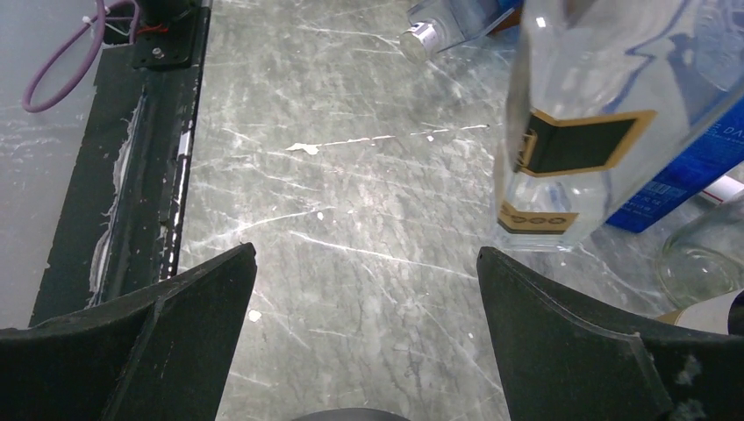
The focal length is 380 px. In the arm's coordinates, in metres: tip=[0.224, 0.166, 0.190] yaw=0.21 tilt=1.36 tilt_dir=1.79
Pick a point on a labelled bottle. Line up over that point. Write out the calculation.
Labelled bottle: at (714, 316)
Where the gripper would land: (378, 337)
Gap right in the image ≈ 0.203 m
Gap up in the image ≈ -0.003 m
Image right, in the arm's axes = (cos(yaw), sin(yaw)) = (cos(0.21), sin(0.21)) = (0.978, 0.208)
Image up, in the arm's axes = (-sin(yaw), cos(yaw)) = (-0.208, 0.978)
Move = gap right × image right + gap up × image up = 0.203 × (0.978, 0.208) + (-0.003) × (-0.208, 0.978) = (0.199, 0.039) m
Goal = tip + move = (0.224, 0.166) + (0.199, 0.039) = (0.423, 0.205) m
Distance to move = √(0.199² + 0.039²) = 0.203 m
Lined up to begin with (within 0.02 m)? 0.203 ≥ 0.02, so no
